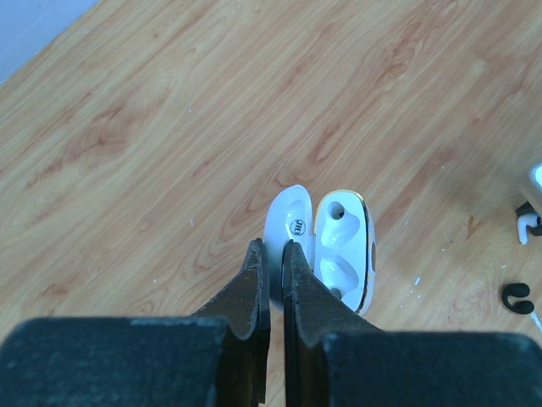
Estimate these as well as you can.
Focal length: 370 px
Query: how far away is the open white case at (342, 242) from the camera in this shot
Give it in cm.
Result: I'd say 15.0 cm.
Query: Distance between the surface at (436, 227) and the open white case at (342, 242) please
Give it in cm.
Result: Best guess: 22.7 cm.
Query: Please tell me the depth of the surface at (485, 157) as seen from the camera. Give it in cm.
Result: The depth is 35.4 cm.
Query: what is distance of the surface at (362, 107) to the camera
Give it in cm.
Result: 38.3 cm or so.
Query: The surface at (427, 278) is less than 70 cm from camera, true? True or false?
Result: true
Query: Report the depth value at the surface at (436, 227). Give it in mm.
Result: It's roughly 338 mm from the lens.
